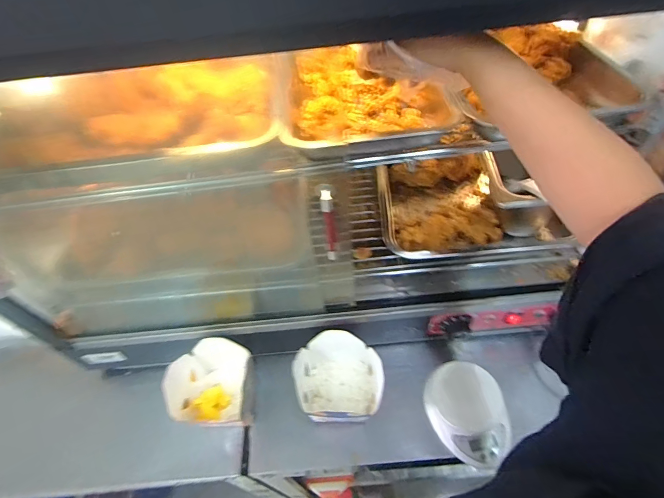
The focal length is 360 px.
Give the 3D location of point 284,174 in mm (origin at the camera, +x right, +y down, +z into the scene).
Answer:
(-59, -92, 449)

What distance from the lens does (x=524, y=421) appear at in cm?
63.7

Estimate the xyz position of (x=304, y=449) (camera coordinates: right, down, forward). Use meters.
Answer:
(-0.048, 0.351, 0.633)

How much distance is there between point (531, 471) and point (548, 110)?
0.315 metres

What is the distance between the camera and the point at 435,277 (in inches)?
23.34

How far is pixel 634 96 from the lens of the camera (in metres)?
0.409

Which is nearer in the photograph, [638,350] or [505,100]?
[638,350]

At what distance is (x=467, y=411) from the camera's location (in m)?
0.563

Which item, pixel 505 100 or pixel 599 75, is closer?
pixel 505 100

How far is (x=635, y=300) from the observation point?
0.888ft

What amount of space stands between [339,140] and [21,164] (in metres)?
0.441

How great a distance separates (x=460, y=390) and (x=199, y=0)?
68.3 cm

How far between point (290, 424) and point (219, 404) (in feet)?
0.445

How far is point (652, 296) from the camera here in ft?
0.857

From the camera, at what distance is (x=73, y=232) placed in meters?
0.522

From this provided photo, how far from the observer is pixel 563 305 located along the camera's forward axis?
31.2 centimetres

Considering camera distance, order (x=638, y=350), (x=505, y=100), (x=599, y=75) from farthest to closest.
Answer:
(x=599, y=75)
(x=505, y=100)
(x=638, y=350)

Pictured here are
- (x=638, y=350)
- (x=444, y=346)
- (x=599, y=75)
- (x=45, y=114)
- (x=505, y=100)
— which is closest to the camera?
(x=638, y=350)

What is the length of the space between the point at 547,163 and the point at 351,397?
446mm

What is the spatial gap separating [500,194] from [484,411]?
33.3 cm

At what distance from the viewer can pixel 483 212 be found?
56.9cm

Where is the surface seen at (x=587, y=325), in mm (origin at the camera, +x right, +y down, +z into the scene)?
(211, 63, 299)

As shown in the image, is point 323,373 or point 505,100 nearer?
point 505,100
